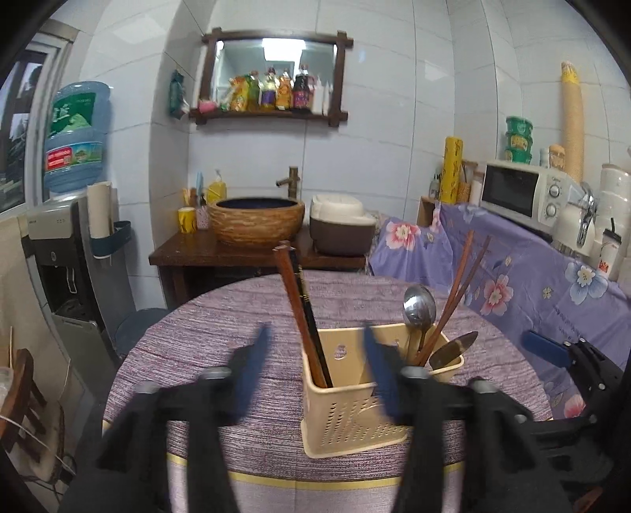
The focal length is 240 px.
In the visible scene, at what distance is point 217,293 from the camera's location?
53.8cm

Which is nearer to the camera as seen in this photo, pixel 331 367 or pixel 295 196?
pixel 331 367

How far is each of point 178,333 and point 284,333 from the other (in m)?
0.205

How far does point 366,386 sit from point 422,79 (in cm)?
153.4

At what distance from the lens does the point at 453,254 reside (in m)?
0.970

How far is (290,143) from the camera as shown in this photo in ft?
3.513

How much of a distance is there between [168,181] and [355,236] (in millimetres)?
789

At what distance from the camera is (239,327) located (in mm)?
435

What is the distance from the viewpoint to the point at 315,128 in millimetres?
1058

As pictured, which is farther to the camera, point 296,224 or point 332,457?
point 296,224

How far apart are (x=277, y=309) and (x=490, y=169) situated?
3.534 feet

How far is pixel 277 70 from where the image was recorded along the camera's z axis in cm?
91.0

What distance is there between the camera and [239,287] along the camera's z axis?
0.570 m

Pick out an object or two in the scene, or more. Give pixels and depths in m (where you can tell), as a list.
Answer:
- rice cooker (340,229): 0.766 m
- woven basin (256,219): 0.767 m
- steel spoon (419,306): 0.227 m
- microwave (520,191)
- cream perforated utensil holder (354,410): 0.174 m
- water dispenser (75,237)

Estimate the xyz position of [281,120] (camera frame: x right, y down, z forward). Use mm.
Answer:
(-167, -697, 1019)

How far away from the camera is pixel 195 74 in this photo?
31.96 inches

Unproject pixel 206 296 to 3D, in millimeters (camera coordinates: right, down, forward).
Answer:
(-254, 74, 518)

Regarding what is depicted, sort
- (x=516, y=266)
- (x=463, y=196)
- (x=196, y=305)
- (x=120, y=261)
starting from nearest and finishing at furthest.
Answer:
(x=196, y=305), (x=516, y=266), (x=120, y=261), (x=463, y=196)
